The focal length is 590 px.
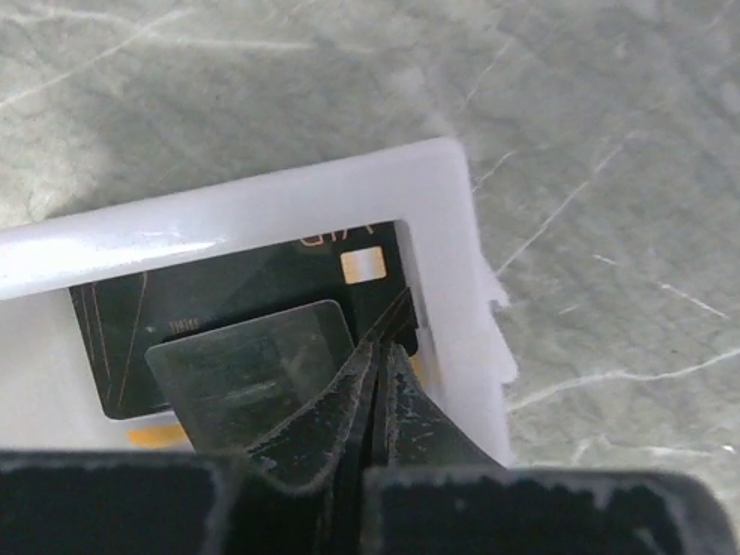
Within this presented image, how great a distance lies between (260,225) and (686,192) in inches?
5.33

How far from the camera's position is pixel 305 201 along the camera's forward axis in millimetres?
89

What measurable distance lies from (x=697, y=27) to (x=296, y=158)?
11.4 cm

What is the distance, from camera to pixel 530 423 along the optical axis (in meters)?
0.193

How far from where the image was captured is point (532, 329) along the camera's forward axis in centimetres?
18.1

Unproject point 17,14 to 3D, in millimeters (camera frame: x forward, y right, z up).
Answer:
(152, -88, 66)

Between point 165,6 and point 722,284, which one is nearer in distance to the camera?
point 165,6

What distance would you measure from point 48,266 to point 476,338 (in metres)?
0.068

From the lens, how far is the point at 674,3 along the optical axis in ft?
0.495

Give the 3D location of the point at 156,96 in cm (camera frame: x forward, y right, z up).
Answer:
(15.9, -5.6, 4.8)

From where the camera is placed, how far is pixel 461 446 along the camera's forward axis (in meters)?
0.084

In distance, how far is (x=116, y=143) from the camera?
16.3 cm

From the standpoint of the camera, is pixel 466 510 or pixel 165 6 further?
pixel 165 6

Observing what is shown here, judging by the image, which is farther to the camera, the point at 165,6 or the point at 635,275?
the point at 635,275

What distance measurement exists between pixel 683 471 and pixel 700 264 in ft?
0.255

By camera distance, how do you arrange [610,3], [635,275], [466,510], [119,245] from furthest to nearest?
[635,275] → [610,3] → [119,245] → [466,510]

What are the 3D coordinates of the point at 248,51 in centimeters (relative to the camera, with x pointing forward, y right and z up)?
(15.5, -3.1, 5.9)

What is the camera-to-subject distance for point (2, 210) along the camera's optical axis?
16.8cm

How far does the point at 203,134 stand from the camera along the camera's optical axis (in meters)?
0.162

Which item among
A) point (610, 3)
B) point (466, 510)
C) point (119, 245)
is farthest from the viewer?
point (610, 3)

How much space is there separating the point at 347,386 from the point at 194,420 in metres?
0.072

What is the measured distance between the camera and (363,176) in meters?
0.087

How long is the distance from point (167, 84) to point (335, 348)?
0.271 ft
